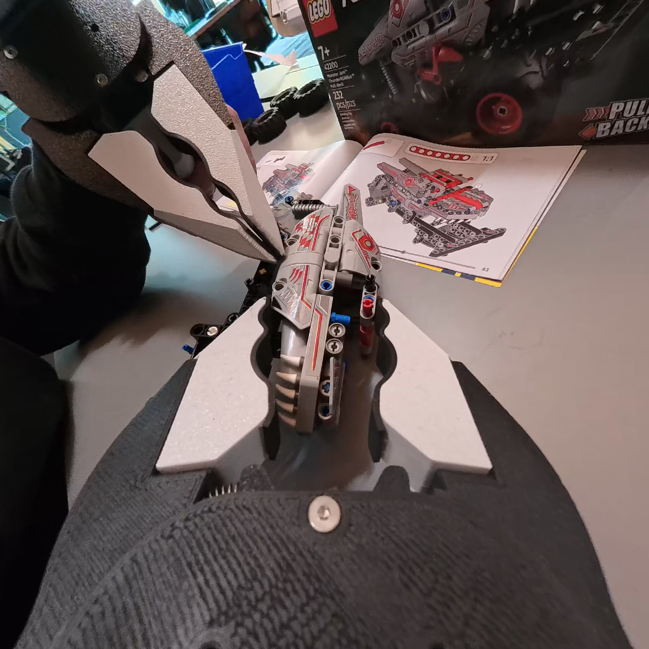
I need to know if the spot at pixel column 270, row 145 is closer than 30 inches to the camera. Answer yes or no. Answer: yes
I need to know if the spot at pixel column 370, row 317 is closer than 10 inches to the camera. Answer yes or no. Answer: yes
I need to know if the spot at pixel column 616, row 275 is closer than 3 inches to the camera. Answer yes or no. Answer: no
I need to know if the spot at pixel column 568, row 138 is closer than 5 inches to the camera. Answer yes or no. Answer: no
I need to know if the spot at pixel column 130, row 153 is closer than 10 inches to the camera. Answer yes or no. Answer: yes
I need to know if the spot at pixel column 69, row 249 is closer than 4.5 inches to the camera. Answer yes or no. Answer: no
